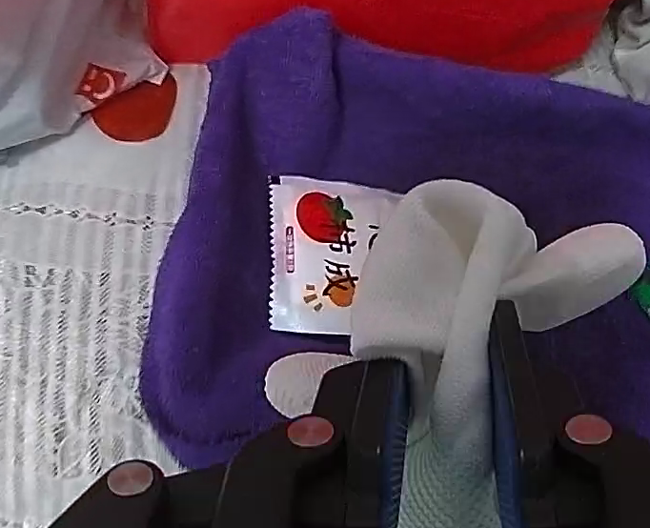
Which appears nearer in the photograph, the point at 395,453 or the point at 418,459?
the point at 395,453

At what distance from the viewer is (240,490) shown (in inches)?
2.78

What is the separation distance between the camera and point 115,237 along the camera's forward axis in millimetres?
223

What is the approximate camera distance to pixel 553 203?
0.26 m

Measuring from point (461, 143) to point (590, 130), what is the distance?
0.223 feet

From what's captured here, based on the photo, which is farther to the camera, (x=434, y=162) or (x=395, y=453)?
(x=434, y=162)

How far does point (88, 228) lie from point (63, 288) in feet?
0.09

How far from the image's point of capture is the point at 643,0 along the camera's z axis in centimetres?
25.2

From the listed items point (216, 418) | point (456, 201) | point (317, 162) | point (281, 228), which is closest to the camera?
point (456, 201)

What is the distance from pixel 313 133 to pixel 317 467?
0.574 ft

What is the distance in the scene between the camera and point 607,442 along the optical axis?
0.07 metres

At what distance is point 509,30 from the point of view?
0.817 ft

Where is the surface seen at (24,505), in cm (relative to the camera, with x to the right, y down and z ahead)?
(-10.9, 8.8, 17.6)

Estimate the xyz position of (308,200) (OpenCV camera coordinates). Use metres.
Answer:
(-0.007, -0.024, 0.227)

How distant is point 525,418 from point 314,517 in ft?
0.11

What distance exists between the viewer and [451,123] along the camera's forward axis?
25.1 centimetres

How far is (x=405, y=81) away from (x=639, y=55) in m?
0.16

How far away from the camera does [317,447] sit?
0.258ft

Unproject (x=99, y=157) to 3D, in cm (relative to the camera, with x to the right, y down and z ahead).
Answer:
(-9.7, -4.1, 23.5)

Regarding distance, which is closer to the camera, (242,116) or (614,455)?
(614,455)

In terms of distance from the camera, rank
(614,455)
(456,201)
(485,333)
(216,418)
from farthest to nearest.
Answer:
(216,418)
(456,201)
(485,333)
(614,455)

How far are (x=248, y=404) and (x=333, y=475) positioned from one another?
100 mm

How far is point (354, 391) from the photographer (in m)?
0.09
